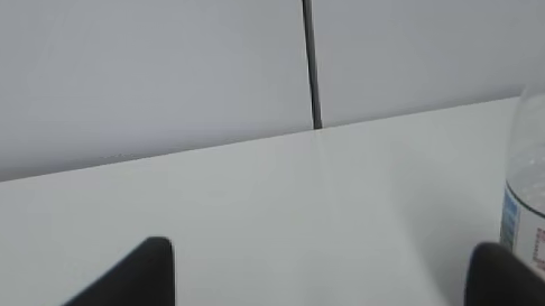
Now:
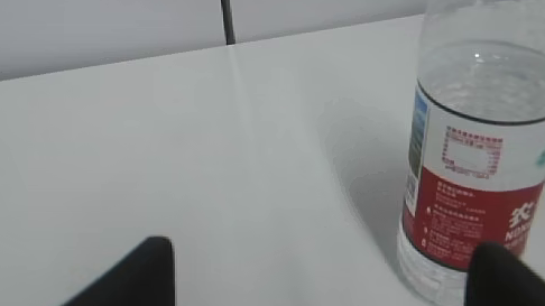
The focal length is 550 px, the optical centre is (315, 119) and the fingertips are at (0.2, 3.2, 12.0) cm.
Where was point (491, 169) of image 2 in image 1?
out of view
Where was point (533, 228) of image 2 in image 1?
out of view
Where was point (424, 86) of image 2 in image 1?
[513, 189]
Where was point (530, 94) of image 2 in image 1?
out of view
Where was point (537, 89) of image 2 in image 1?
out of view
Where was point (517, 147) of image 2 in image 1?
out of view
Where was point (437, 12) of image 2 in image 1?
[525, 116]
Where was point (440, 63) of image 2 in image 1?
[529, 168]
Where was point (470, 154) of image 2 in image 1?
out of view
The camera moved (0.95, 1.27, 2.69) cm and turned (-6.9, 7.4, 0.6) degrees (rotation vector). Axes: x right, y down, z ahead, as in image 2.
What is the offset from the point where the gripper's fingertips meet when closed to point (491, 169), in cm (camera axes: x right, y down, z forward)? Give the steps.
Same point in image 1: out of view, so can't triangulate
Estimated depth ≈ 21.8 cm
Right of the camera = (x − centre x) × depth / focal length = (491 − 315) × 21.8 / 550 = 7.0 cm
Down from the camera = (y − centre y) × depth / focal length = (169 − 119) × 21.8 / 550 = 2.0 cm
From the fingertips = (right, down, depth) − fingertips = (7.0, 2.0, 21.8) − (0.2, 3.2, 12.0) = (6.8, -1.2, 9.8) cm
Between the fingers? no
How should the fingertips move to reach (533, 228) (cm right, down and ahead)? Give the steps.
Same point in image 1: out of view, so can't triangulate
Estimated depth ≈ 31.6 cm
Right of the camera = (x − centre x) × depth / focal length = (533 − 315) × 31.6 / 550 = 12.5 cm
Down from the camera = (y − centre y) × depth / focal length = (228 − 119) × 31.6 / 550 = 6.3 cm
From the fingertips = (right, down, depth) − fingertips = (12.5, 6.3, 31.6) − (0.2, 3.2, 12.0) = (12.3, 3.1, 19.6) cm
Between the fingers? no
